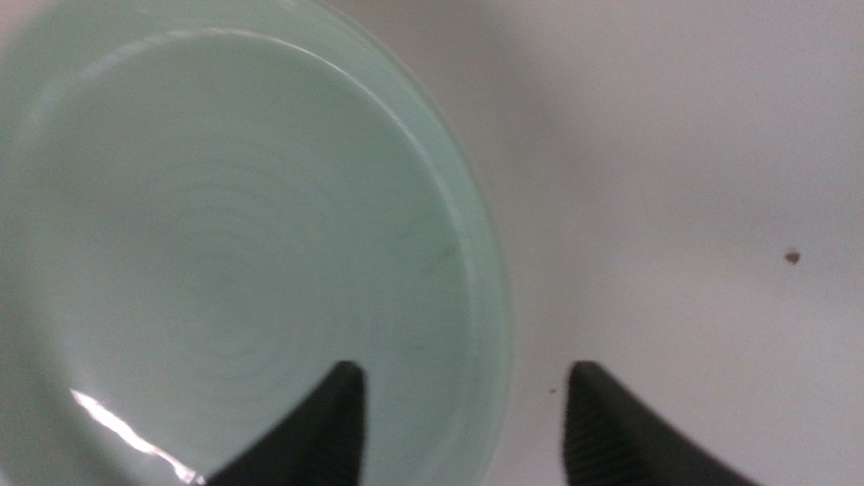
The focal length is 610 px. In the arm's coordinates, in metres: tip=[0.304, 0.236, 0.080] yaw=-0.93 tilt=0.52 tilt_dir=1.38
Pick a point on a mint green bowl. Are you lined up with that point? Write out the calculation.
Mint green bowl: pixel (247, 238)
Spot straight below the gripper: (536, 353)
Gap right in the picture ≈ -0.090 m
Gap up in the picture ≈ 0.035 m
Picture right, in the arm's axes = (cos(yaw), sin(yaw)) = (cos(-0.93), sin(-0.93)) = (0.598, -0.802)
Picture up, in the arm's axes = (-sin(yaw), cos(yaw)) = (0.802, 0.598)
Move = gap right × picture right + gap up × picture up = -0.090 × (0.598, -0.802) + 0.035 × (0.802, 0.598) = (-0.026, 0.093) m
Target = tip + move = (0.304, 0.236) + (-0.026, 0.093) = (0.278, 0.329) m
Distance to move = √((-0.026)² + 0.093²) = 0.097 m
Lined up (within 0.02 m)? 0.097 ≥ 0.02, so no
